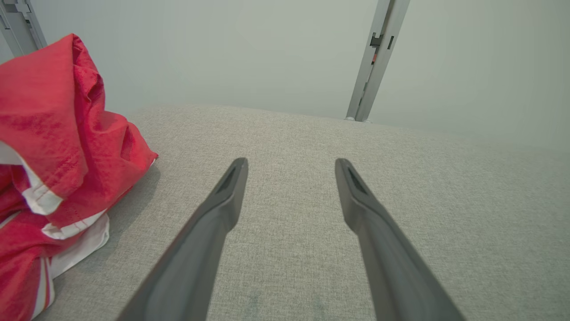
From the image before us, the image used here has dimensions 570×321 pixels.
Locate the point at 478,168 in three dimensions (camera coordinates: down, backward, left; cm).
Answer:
(2.4, -33.0, -30.2)

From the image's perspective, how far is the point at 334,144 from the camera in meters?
0.34

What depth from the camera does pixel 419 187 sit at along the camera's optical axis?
0.28 metres

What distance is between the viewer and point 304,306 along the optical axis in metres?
0.17

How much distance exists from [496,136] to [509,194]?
65.1 cm

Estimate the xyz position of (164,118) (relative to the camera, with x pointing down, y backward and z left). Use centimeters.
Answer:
(-6.1, -37.6, 21.0)

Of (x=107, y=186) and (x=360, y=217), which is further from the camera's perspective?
(x=107, y=186)

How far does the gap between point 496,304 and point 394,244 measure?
0.700ft

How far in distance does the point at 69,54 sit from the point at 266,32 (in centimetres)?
50.3

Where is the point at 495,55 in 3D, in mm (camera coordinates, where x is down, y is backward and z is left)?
(-286, -602, -612)

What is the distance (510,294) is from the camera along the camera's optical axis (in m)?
0.18

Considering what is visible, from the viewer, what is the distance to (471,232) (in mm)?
230

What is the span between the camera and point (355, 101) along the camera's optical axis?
2.324 feet

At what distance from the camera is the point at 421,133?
1.387 ft

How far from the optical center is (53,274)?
0.530 feet

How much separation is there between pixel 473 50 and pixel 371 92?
0.30m

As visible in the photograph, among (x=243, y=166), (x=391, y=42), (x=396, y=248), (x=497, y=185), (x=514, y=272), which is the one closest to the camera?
(x=396, y=248)

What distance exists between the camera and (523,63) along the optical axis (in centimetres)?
60.9

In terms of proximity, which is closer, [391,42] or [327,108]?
[391,42]

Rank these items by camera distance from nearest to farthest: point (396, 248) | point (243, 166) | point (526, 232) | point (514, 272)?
point (396, 248) < point (243, 166) < point (514, 272) < point (526, 232)

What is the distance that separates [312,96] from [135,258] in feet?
2.06

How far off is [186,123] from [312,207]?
0.850 ft

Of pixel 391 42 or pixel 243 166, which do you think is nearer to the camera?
pixel 243 166
